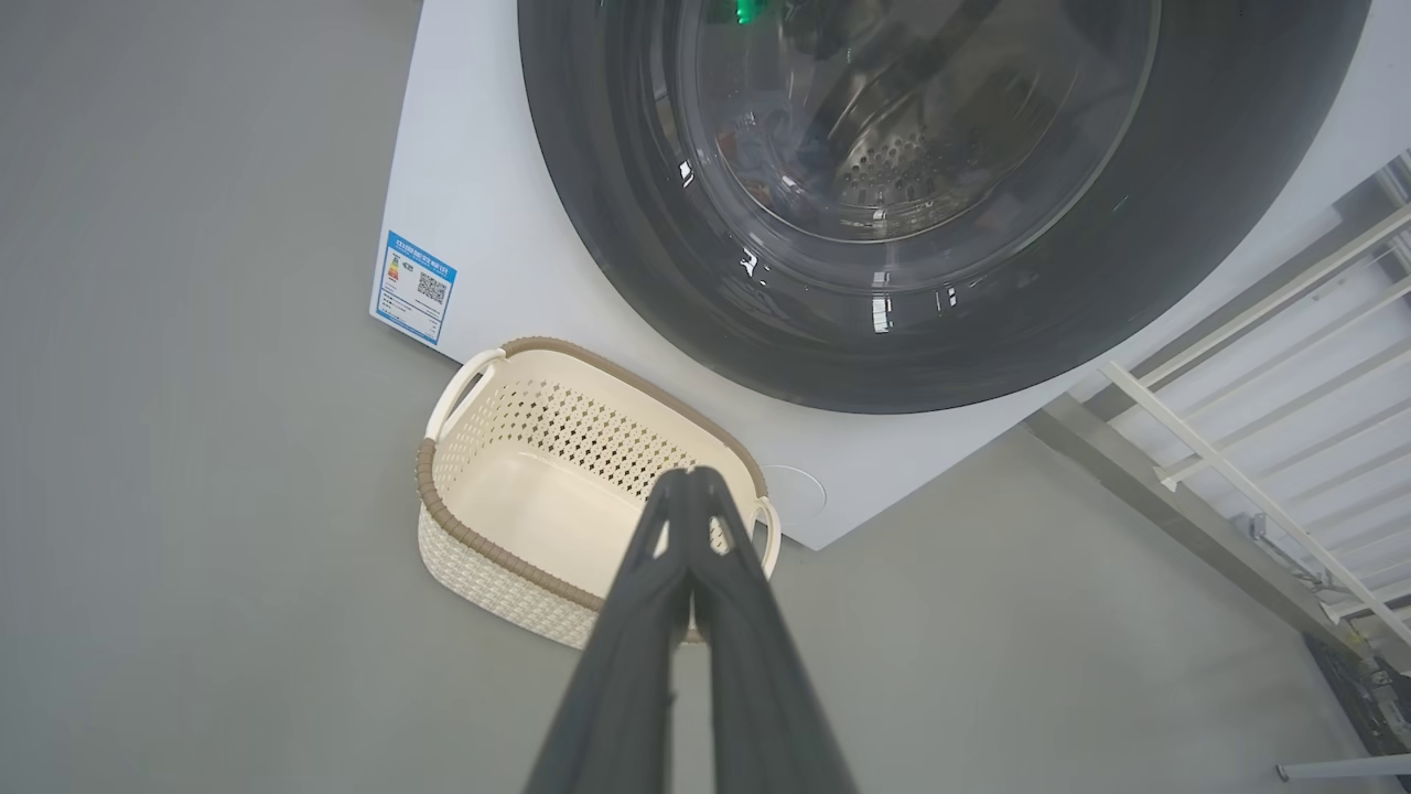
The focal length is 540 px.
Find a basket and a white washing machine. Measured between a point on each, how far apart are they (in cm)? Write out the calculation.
Basket: at (546, 455), depth ≈ 57.7 cm
White washing machine: at (860, 207), depth ≈ 40.8 cm
Difference across the image ≈ 35.6 cm
Depth difference = 57.7 - 40.8 = 16.9 cm
Total distance = √(difference across the image² + depth difference²) = √(35.6² + 16.9²) = 39.4 cm
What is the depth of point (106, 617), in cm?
32.0
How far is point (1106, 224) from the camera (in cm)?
34.8
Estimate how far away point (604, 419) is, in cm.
55.6
